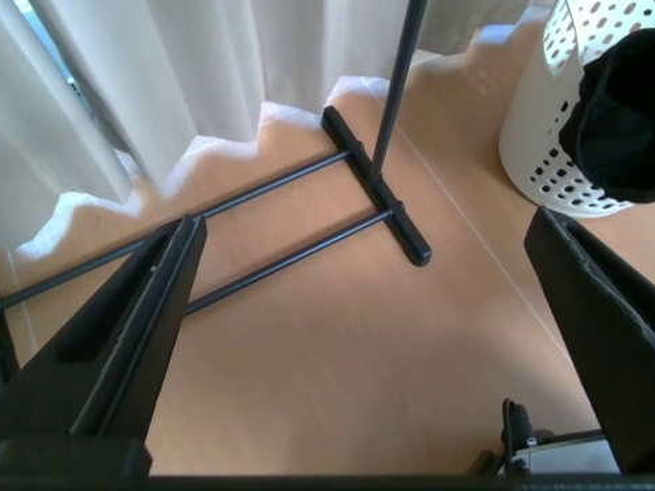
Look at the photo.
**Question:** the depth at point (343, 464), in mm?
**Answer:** 730 mm

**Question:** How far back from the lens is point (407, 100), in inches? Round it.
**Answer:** 41 in

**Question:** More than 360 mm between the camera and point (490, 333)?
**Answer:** yes

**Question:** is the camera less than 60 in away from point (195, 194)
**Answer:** yes

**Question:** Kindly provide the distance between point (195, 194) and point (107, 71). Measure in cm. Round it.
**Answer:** 34 cm

